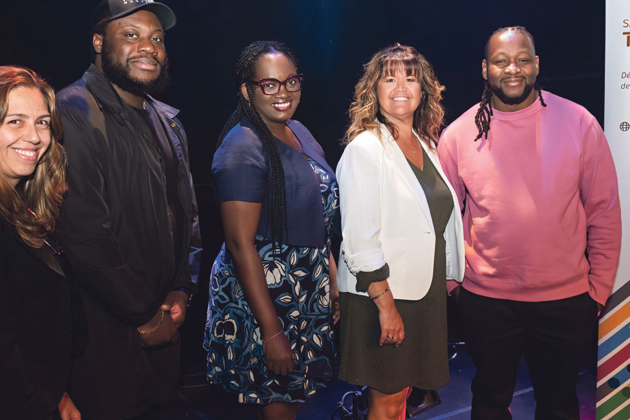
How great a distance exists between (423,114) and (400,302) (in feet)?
2.37

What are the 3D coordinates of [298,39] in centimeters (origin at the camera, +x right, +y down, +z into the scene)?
(-10, -111, 423)

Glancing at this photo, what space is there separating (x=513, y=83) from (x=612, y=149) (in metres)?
0.75

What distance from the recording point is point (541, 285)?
2.20 meters

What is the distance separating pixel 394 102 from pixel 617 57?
3.76ft

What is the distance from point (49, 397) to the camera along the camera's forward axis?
1.48 metres

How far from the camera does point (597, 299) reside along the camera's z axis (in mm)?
2271

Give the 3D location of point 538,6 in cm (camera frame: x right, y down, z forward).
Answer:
(146, -133, 413)

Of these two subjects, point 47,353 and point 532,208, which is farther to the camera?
point 532,208

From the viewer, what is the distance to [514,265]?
2232 mm

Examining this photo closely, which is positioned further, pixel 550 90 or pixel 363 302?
pixel 550 90

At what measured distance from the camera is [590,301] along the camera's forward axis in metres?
2.27

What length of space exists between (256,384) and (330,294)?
406 mm

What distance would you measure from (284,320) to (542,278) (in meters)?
0.92

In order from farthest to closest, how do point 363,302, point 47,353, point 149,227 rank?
point 363,302, point 149,227, point 47,353

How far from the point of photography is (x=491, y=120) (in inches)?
92.9

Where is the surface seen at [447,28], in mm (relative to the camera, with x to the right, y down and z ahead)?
(936, -1269, 4472)

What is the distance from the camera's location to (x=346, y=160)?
215 centimetres

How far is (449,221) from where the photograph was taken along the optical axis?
2.27 metres

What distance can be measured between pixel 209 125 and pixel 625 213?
2385mm

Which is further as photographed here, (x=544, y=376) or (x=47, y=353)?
(x=544, y=376)

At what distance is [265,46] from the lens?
83.9 inches

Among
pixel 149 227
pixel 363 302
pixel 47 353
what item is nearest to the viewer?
pixel 47 353
